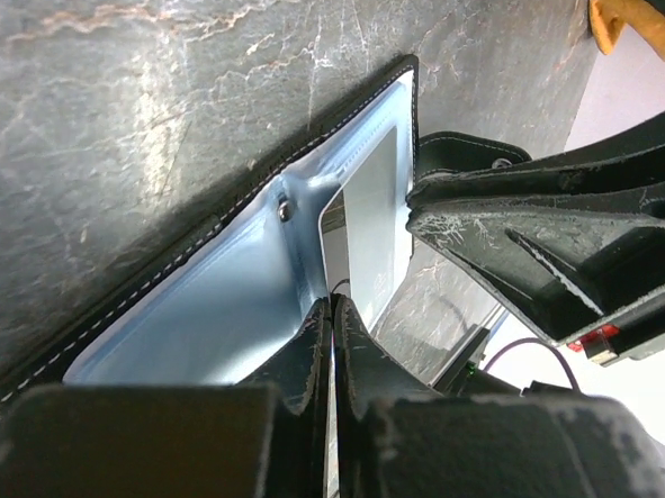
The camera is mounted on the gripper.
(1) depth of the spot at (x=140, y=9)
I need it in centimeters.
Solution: Roughly 7.8 cm.
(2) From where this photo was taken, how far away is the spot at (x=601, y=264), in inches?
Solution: Roughly 6.5 in.
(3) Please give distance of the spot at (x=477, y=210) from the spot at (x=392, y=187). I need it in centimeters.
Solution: Roughly 3.2 cm.
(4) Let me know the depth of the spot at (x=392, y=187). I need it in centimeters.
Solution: Roughly 16.6 cm.
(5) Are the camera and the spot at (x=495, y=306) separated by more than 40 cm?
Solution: Yes.
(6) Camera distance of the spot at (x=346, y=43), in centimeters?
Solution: Roughly 12.8 cm.
